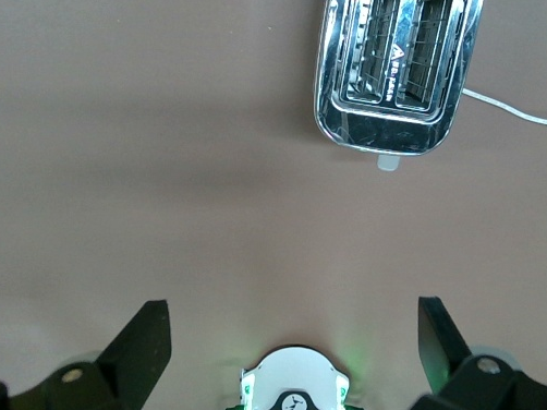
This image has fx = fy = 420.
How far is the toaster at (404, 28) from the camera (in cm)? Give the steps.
Real size: about 15.4 cm
Opposite edges: (324, 14), (474, 42)
Apparent size = sqrt((474 - 324)^2 + (42 - 14)^2) = 153 px
Distance = focal length * real size / apparent size = 420 * 15.4 / 153 = 42.3 cm
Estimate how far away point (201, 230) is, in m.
0.664
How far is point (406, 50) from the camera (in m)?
0.427
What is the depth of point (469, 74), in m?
0.614
